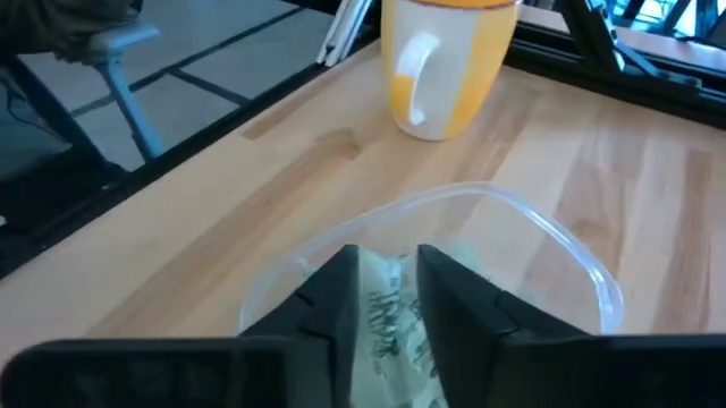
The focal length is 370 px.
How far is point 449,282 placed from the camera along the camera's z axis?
84mm

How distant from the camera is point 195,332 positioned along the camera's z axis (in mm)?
178

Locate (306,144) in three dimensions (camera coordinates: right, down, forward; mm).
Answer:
(-40, -44, 280)

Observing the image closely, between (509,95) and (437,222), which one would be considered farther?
(509,95)

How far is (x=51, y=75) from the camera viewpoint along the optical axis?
656 millimetres

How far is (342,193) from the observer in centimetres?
24.5

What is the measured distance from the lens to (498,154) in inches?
10.88

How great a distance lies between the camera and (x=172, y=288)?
0.194 m

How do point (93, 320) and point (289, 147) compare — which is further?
point (289, 147)

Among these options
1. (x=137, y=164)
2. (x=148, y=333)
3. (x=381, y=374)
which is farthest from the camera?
(x=137, y=164)

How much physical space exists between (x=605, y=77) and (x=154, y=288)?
1.281 feet

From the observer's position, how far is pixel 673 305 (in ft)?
0.632

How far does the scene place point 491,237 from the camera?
0.222 m

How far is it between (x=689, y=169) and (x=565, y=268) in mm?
154

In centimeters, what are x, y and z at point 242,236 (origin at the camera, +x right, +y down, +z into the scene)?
(-7.0, 2.0, 21.9)

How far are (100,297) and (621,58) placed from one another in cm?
42.5

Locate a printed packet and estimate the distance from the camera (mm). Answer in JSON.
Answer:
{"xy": [386, 323], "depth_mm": 131}

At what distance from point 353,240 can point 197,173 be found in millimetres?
121
